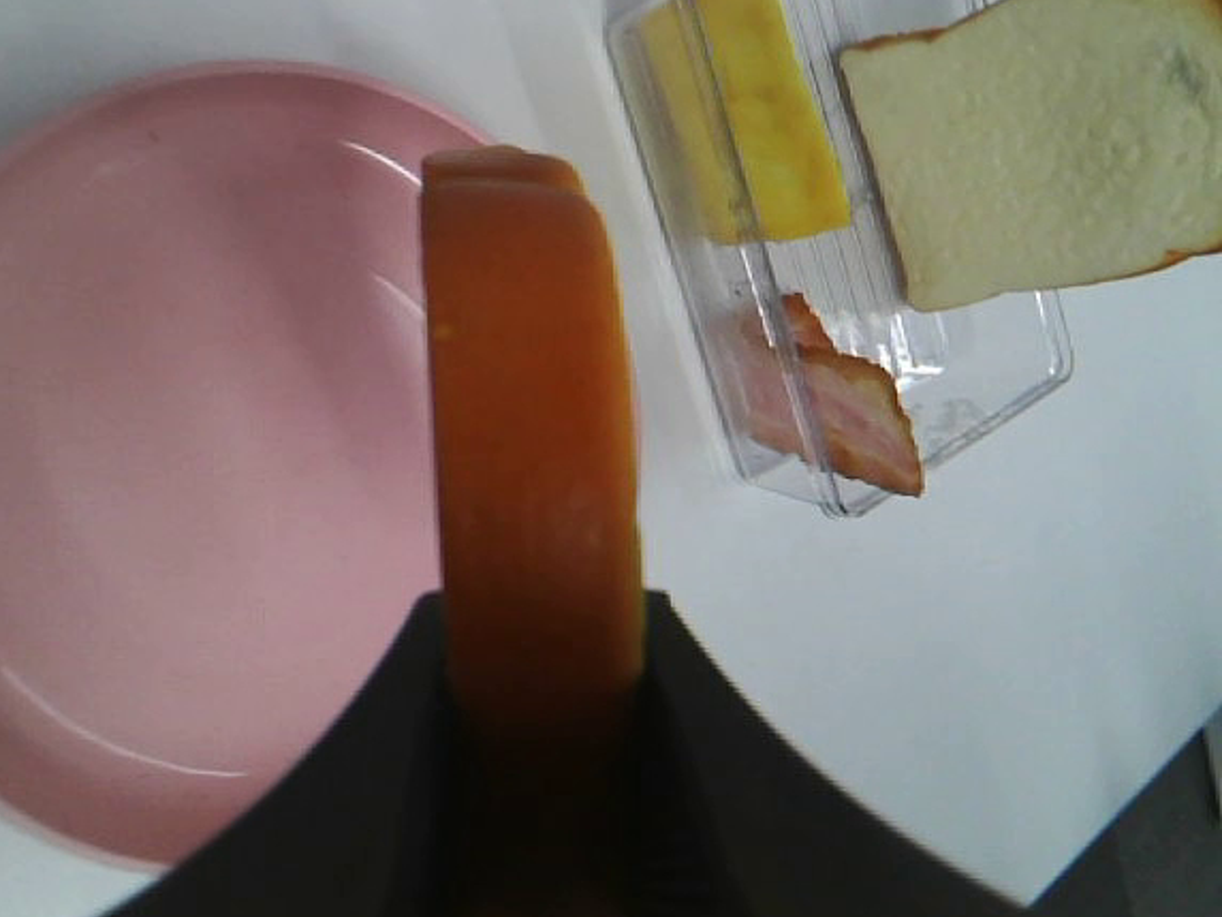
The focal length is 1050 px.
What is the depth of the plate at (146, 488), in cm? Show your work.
Actual span ≈ 19.1 cm
Edge pixels: (113, 851), (185, 70)
Span in the image = √((185 − 113)² + (851 − 70)²) = 784 px
Distance = focal length × actual span / span in the image = 1050 × 19.1 / 784 = 25.6 cm
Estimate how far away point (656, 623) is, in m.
0.107
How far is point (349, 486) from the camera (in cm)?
30.9
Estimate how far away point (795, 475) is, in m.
0.362
